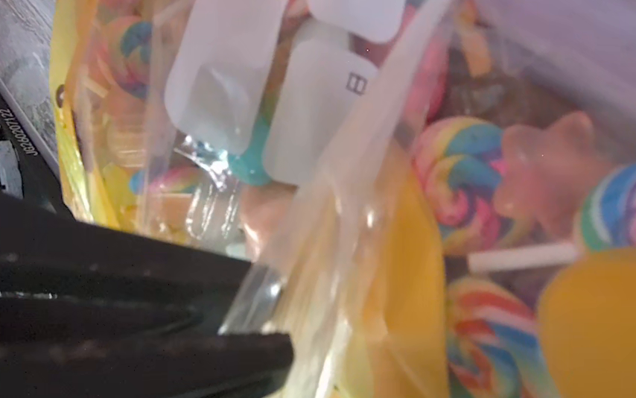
> I want to know how far the spot at pixel (179, 104) is from the camera. (in cm) Just the number.
10.7
> So how far away from us is the spot at pixel (512, 311) in this picture in cm? Just the number.
8.2
> depth from camera for the spot at pixel (250, 41)
(in cm) Just the number.
9.8
> How far away does the spot at pixel (506, 118) sit from the point where this was shot in cm? Just the number.
9.0
> Who's closer to the camera, the spot at pixel (9, 133) or the spot at pixel (415, 241)?
spot at pixel (415, 241)
